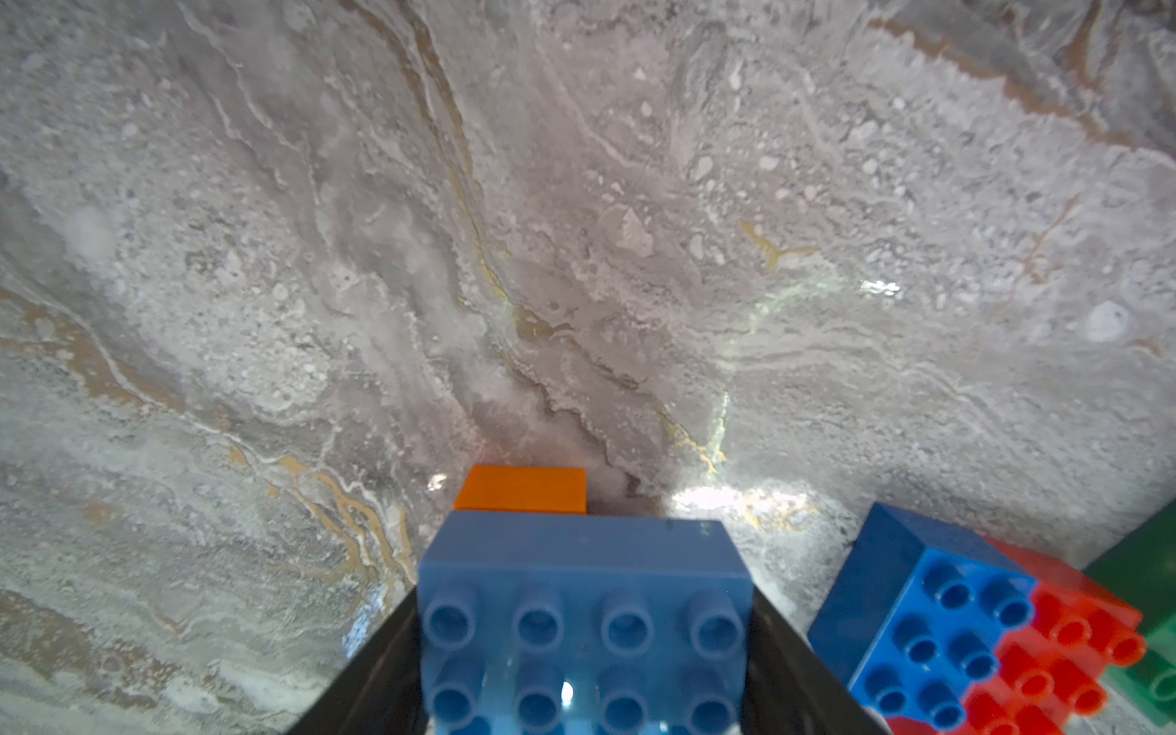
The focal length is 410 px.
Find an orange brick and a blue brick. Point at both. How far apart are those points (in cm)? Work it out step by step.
Orange brick: pixel (500, 488), depth ≈ 10.6 cm
Blue brick: pixel (545, 595), depth ≈ 7.5 cm
Offset across the image ≈ 1.7 cm
Depth offset = 10.6 - 7.5 = 3.1 cm
Straight-line distance = √(offset across the image² + depth offset²) = √(1.7² + 3.1²) = 3.5 cm
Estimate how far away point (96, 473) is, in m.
0.12
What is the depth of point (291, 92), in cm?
9.4
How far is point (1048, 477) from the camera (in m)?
0.12
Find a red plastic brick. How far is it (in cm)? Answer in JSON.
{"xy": [1059, 654], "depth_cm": 10.8}
